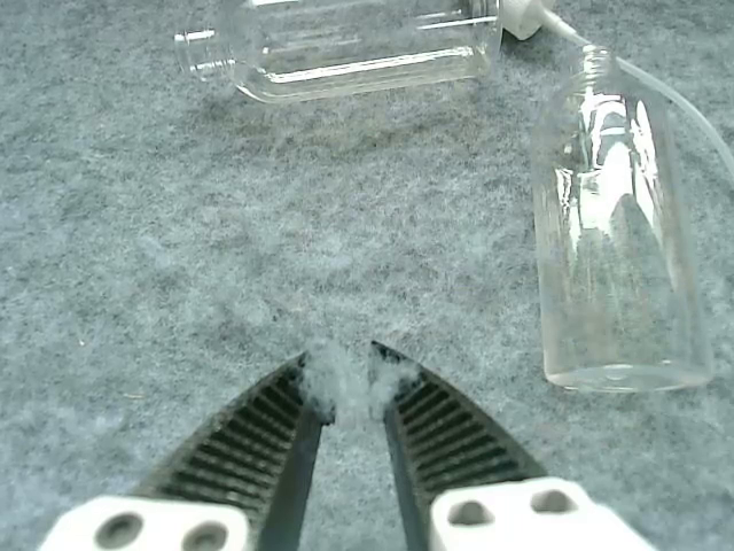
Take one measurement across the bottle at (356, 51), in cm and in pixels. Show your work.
Physical size ≈ 13.0 cm
Endpoints: (177, 51), (498, 51)
Apparent size = 498 − 177 = 321 px
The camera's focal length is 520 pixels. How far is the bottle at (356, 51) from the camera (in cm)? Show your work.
Depth = focal length × physical size ÷ apparent size = 520 × 13.0 ÷ 321 = 21.1 cm
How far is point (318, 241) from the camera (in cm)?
18.1
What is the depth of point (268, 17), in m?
0.216
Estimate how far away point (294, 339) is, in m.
0.169
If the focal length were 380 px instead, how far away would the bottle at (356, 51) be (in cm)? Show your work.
Depth = focal length × physical size ÷ apparent size = 380 × 13.0 ÷ 321 = 15.4 cm
